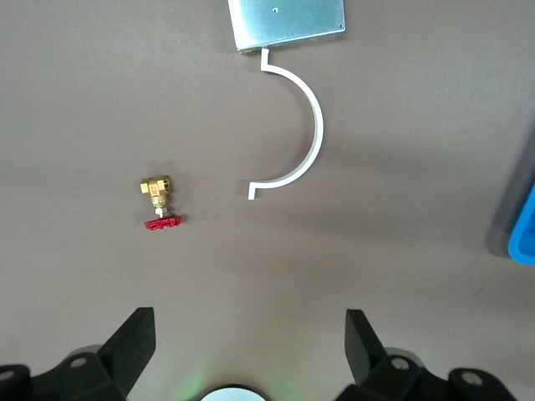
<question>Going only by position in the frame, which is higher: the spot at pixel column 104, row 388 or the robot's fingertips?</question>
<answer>The robot's fingertips are higher in the frame.</answer>
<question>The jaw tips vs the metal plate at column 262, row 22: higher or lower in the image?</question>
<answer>The jaw tips are lower in the image.</answer>
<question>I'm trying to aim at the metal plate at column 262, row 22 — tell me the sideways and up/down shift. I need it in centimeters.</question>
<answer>I'd say 0.1 centimeters to the right and 25.4 centimeters up.</answer>
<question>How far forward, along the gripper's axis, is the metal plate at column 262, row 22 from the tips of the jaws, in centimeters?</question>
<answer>About 23.4 centimeters.</answer>
